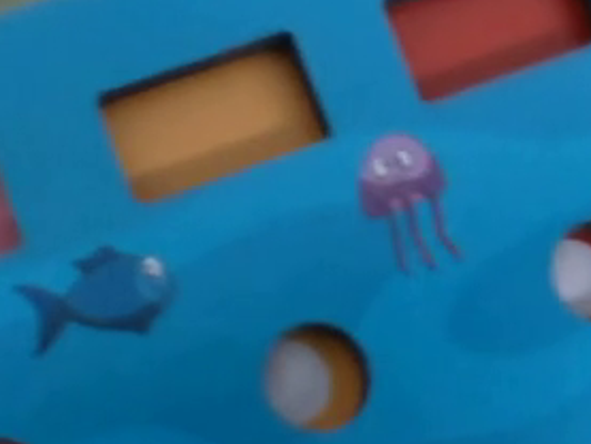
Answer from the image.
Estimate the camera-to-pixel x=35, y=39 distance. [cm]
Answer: 15.6
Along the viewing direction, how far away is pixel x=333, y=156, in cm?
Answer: 15.8
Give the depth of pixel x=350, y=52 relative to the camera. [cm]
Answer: 16.2
